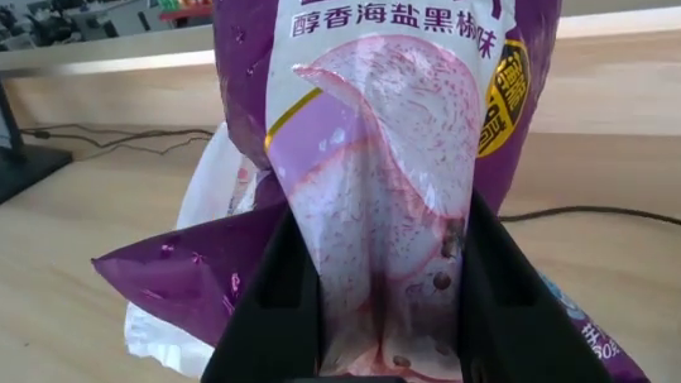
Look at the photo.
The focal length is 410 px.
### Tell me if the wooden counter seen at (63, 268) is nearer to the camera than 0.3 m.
no

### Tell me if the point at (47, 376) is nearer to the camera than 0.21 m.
no

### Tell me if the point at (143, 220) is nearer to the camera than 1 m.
yes

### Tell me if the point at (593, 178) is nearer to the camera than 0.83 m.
yes

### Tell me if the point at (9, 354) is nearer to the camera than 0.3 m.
no

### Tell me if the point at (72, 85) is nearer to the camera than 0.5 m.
no

